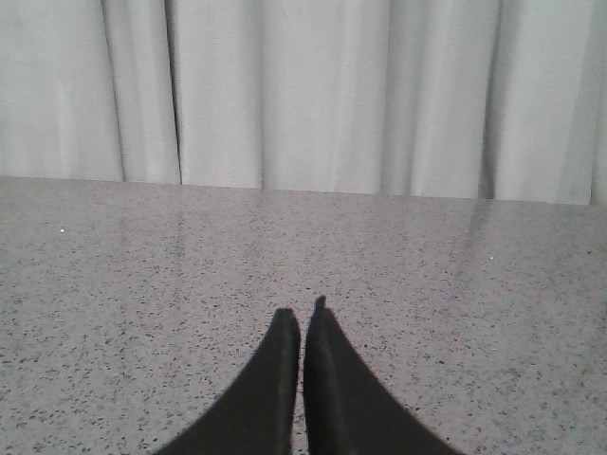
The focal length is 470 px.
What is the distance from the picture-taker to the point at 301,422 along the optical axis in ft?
0.343

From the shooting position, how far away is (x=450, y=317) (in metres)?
0.337

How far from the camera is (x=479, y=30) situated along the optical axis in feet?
1.867

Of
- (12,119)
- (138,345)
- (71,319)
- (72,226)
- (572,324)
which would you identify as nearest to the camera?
(138,345)

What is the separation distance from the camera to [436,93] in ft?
1.902

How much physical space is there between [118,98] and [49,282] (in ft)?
1.018

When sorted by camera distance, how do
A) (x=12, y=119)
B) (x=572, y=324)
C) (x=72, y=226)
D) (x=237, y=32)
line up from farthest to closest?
(x=12, y=119), (x=237, y=32), (x=72, y=226), (x=572, y=324)

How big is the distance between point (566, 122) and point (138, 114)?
0.541m

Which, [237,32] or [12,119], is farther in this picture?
[12,119]

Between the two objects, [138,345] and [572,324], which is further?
[572,324]

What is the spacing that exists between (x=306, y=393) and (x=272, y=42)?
1.828ft

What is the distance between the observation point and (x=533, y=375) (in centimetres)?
27.9

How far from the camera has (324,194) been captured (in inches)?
24.04

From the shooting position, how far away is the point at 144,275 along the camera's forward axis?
37.6cm

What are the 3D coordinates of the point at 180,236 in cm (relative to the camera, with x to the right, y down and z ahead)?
(-12.0, 2.7, 45.5)

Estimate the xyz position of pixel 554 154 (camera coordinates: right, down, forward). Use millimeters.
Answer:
(325, -71, 612)

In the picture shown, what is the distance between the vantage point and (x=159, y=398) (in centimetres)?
24.7

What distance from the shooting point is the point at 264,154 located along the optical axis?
64.2 centimetres

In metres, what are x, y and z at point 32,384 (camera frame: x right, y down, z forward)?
(-0.145, 0.094, 0.253)

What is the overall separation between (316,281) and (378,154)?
0.914 feet

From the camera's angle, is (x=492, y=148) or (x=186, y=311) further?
(x=492, y=148)

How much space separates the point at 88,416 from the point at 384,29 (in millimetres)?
496

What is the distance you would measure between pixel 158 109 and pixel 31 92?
16.0 cm
